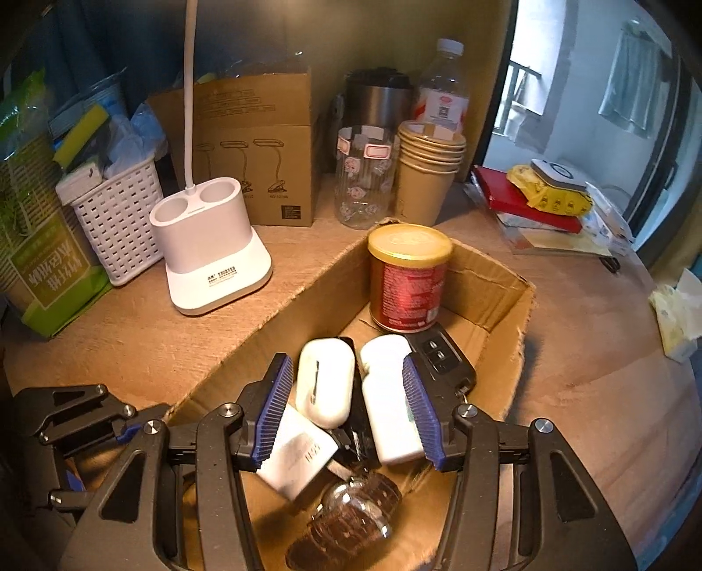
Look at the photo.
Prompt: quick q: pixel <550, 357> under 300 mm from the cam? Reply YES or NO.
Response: YES

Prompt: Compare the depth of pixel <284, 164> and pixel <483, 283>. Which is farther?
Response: Pixel <284, 164>, it's more distant.

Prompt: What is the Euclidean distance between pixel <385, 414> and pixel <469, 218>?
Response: It comes to 293 mm.

